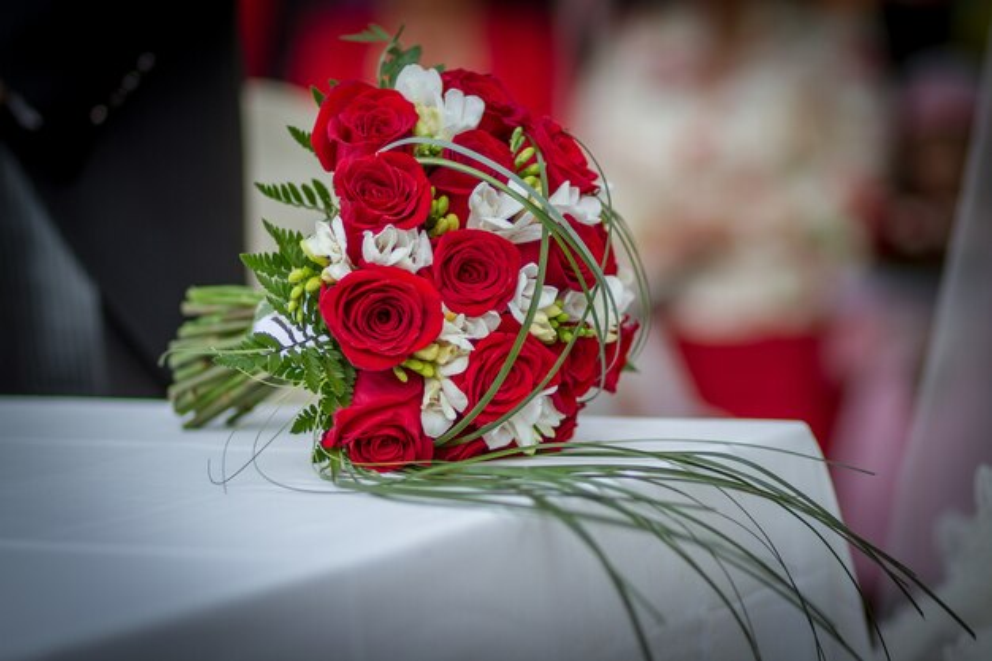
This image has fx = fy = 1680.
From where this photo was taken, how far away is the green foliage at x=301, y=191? 88.6 cm
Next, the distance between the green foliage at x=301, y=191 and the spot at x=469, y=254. 14.3 cm
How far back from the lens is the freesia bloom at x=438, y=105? 81.2 cm
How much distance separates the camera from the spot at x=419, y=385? 79.0 cm
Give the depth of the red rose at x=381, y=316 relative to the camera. 77.6 cm
